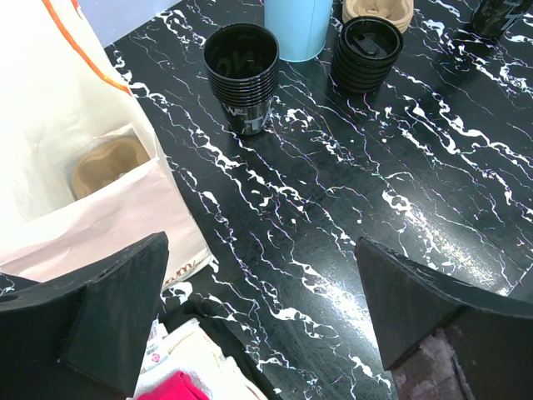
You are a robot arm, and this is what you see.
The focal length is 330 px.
### Which way, right or left, should you tell someone standing in front of the camera and facing it to turn so the paper bag located at <67, 108> is straight ahead?
right

### Where would you grab the paper bag located at <67, 108>, its left or right side, to pull it in toward the middle of the image?
right

